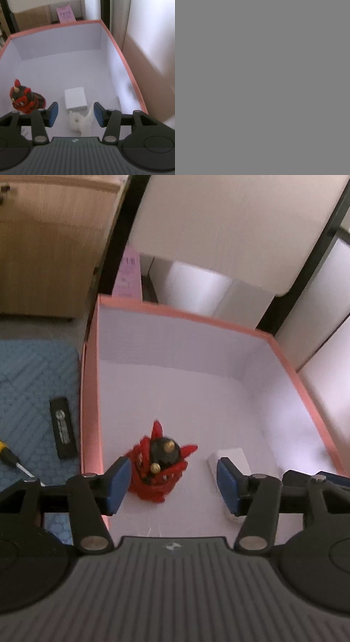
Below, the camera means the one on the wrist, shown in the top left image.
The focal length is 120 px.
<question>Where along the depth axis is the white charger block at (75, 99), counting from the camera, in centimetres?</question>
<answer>26.4 cm</answer>
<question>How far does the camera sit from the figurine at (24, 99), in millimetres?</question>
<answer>214 mm</answer>
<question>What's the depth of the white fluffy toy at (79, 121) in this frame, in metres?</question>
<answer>0.240 m</answer>
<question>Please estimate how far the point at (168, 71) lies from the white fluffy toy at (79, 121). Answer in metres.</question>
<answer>0.204 m</answer>
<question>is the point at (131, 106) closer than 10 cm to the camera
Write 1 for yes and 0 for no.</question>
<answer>0</answer>
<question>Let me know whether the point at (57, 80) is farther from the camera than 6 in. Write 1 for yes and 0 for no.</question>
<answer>1</answer>
